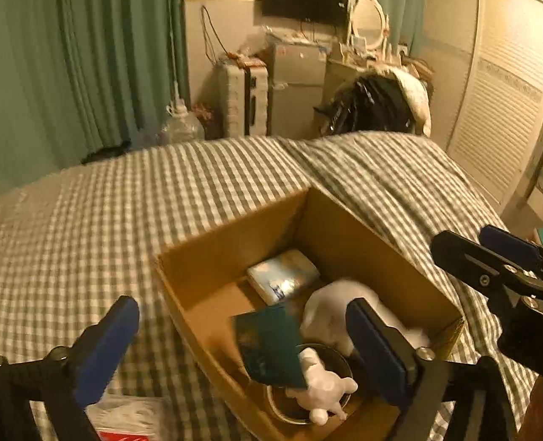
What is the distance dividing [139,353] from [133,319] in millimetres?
188

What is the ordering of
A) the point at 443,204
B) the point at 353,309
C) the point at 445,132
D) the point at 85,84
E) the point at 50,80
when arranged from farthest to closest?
the point at 445,132 → the point at 85,84 → the point at 50,80 → the point at 443,204 → the point at 353,309

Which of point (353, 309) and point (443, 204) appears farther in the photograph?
point (443, 204)

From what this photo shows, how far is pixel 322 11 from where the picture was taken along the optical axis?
1.54 meters

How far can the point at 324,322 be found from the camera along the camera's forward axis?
22.0cm

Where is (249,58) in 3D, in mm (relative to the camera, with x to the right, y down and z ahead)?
(-116, -1096, 1506)

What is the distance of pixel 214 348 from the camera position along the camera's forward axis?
23.9cm

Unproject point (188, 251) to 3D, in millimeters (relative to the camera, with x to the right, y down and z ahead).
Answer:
(-68, 26, 207)

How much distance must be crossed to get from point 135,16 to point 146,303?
198.7 cm

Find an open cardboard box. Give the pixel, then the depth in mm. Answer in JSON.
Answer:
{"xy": [235, 225], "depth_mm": 230}

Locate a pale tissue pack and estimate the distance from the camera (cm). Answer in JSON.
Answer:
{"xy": [283, 277], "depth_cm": 28.7}

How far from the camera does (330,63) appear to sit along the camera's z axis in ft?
5.79

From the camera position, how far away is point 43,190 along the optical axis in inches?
14.94

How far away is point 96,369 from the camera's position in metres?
0.06

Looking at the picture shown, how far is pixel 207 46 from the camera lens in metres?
1.57

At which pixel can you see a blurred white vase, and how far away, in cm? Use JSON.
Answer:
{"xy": [336, 309], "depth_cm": 22.3}

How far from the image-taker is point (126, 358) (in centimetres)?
22.2

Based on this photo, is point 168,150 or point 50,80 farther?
point 50,80

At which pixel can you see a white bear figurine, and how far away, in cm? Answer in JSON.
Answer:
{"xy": [319, 385], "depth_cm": 18.7}

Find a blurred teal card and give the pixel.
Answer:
(271, 345)

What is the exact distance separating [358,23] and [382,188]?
206.0 cm

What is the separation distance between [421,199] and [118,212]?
1.775ft
